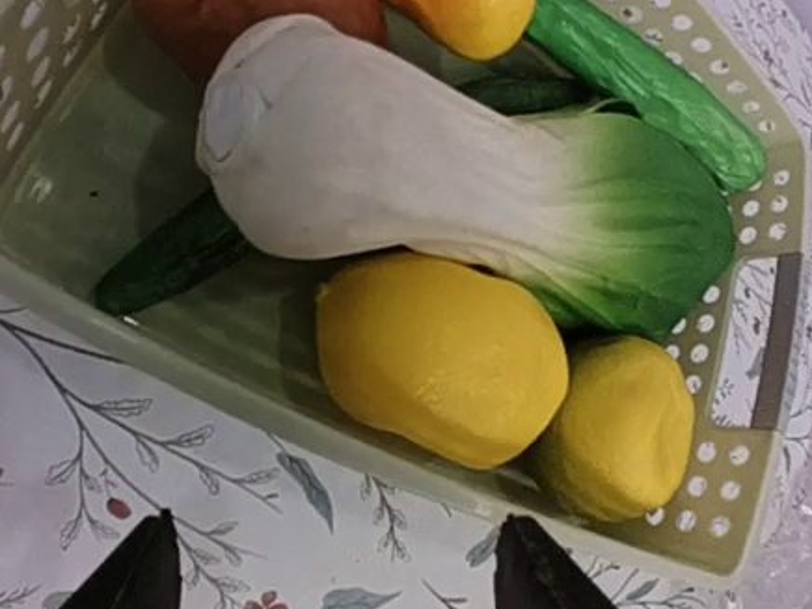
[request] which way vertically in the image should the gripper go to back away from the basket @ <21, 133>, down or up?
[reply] down
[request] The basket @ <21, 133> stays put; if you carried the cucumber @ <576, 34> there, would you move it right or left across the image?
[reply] left
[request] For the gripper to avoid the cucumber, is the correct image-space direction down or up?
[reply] down
